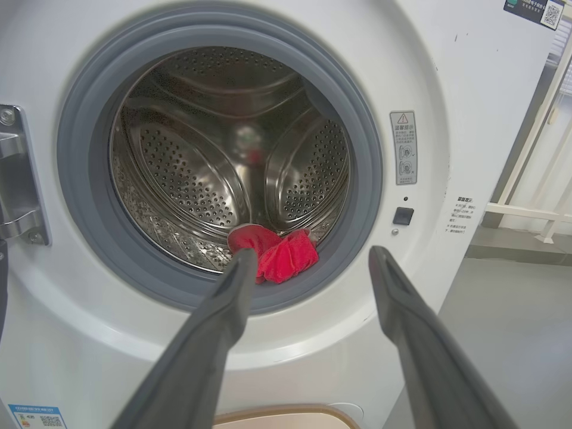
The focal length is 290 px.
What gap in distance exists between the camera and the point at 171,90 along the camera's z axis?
2.002 feet

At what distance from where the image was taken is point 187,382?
63 mm

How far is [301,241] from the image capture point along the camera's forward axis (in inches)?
16.44

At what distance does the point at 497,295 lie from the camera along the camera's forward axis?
1073 mm

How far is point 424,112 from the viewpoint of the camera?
0.985 feet

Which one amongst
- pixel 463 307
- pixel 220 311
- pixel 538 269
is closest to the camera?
pixel 220 311

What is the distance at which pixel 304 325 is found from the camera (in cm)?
40.7

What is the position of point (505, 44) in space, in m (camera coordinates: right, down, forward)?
(0.213, -0.166, 0.264)

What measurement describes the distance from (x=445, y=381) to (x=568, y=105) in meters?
1.899

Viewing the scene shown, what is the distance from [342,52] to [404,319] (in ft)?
0.901

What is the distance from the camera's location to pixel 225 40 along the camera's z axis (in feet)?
0.879

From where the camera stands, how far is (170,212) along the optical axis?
714mm

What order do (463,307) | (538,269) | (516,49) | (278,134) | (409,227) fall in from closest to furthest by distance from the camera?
1. (516,49)
2. (409,227)
3. (278,134)
4. (463,307)
5. (538,269)

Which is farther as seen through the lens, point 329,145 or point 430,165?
point 329,145

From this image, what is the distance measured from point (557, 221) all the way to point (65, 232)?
2093 millimetres

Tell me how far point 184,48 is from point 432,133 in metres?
0.256

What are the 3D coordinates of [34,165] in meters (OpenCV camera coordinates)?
(-0.245, -0.047, 0.299)

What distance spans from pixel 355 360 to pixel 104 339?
1.119ft

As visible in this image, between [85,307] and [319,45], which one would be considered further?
[85,307]

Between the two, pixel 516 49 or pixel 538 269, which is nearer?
pixel 516 49

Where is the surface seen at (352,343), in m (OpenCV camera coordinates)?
(0.096, 0.188, 0.405)

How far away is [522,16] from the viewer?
255 millimetres

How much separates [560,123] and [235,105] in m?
1.654
